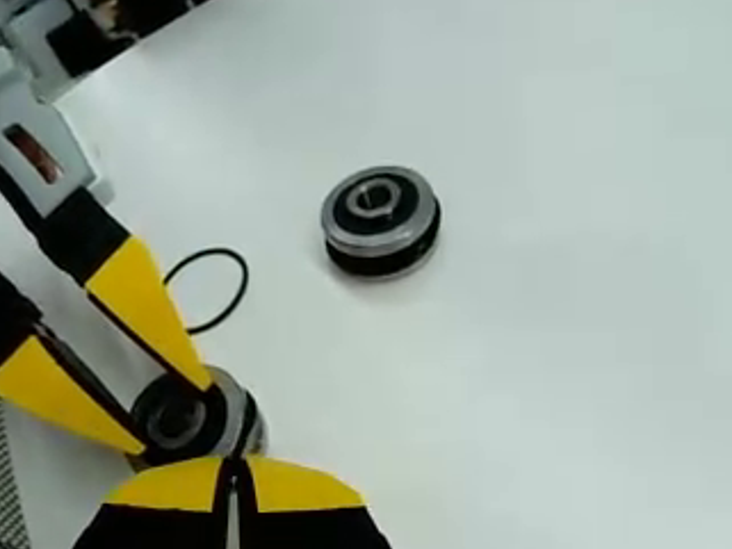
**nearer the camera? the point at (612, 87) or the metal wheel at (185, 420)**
The metal wheel at (185, 420)

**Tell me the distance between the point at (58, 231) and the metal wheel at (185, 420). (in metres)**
0.066 metres

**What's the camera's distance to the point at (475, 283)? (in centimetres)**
16.1 centimetres

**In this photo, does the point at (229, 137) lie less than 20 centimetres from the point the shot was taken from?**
No

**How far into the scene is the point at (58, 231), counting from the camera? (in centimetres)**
11.3 centimetres

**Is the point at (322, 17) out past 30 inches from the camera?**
No

